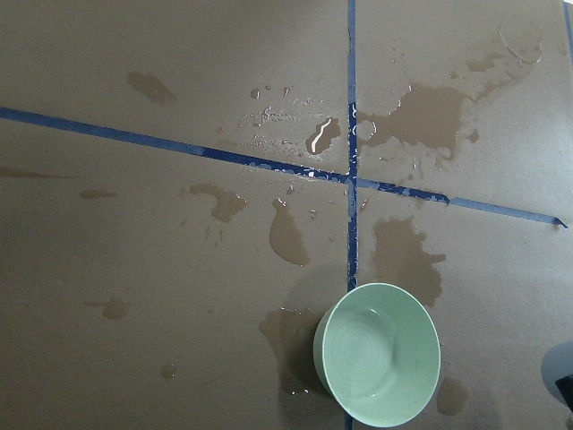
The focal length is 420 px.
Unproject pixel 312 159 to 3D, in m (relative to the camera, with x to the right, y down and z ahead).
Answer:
(0.026, -0.061, 0.438)

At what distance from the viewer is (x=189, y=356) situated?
1.141 feet

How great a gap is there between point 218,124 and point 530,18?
1.804ft

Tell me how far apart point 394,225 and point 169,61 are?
0.940 ft

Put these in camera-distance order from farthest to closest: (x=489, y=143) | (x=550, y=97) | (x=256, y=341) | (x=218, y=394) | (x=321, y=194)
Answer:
(x=550, y=97) > (x=489, y=143) > (x=321, y=194) > (x=256, y=341) > (x=218, y=394)

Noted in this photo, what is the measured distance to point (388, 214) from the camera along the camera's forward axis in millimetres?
455

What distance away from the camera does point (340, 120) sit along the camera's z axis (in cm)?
46.5

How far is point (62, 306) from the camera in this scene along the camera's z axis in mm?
324

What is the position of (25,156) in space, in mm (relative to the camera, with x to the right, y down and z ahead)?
(-215, -50, 341)

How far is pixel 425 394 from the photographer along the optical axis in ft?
1.211

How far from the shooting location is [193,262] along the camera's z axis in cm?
36.8

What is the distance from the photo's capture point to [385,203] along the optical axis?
1.500 feet

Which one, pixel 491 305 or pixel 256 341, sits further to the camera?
pixel 491 305

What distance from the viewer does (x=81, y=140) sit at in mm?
361

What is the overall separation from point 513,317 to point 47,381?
47.2cm

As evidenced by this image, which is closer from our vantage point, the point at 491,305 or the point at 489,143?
the point at 491,305

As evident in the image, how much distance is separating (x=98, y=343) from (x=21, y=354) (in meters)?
0.053

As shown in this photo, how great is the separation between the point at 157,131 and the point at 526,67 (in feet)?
1.775

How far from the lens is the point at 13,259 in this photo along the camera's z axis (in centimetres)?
32.0

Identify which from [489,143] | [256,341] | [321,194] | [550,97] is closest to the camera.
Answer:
[256,341]

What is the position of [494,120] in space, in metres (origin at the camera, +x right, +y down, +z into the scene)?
(0.277, -0.129, 0.555)

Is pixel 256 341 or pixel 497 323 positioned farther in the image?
pixel 497 323

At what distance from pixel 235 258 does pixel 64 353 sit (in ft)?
0.507
